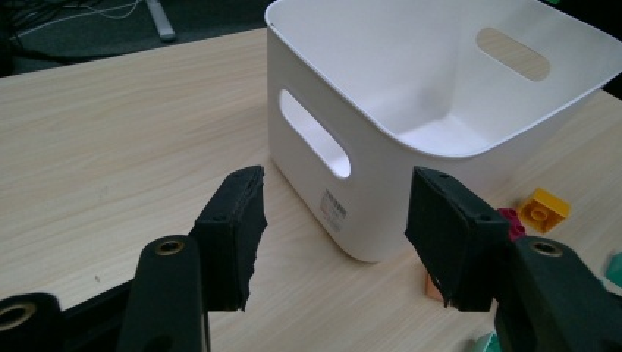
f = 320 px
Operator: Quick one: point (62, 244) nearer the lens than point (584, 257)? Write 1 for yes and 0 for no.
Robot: 1
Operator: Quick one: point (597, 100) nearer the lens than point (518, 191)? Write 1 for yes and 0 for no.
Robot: 0
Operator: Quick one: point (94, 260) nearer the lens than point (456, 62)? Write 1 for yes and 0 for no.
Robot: 1
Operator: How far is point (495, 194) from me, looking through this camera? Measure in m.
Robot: 0.337 meters
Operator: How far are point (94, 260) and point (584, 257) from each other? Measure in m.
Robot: 0.433 meters
